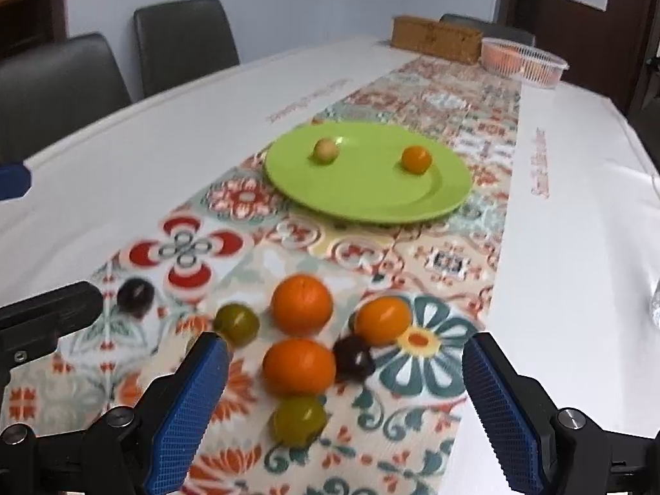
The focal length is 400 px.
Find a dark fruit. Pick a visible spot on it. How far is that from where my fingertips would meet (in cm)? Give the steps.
Where the fingertips would meet: pixel (349, 337), depth ≈ 12.9 cm
Dark fruit: pixel (356, 362), depth ≈ 21.5 cm
Ahead = object depth - fingertip depth = 21.5 - 12.9 = 8.6 cm
Right of the fingertips ≈ 0.5 cm
Down from the fingertips ≈ 3.9 cm
Total distance = sqrt(ahead^2 + right^2 + down^2) = sqrt(8.6^2 + 0.5^2 + 3.9^2) = 9.5 cm
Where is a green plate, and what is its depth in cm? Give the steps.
Location: (366, 187)
Edge pixels: (265, 161), (471, 184)
Span in the image = sqrt((471 - 265)^2 + (184 - 161)^2) = 207 px
Physical span ≈ 21.2 cm
Distance = focal length * physical span / span in the image = 400 * 21.2 / 207 = 41.0 cm
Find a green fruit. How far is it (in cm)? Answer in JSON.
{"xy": [298, 420], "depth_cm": 17.8}
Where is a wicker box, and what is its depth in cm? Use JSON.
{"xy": [423, 35], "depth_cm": 101.8}
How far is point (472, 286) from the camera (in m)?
0.30
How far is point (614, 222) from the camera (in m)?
0.40
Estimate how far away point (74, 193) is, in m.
0.36
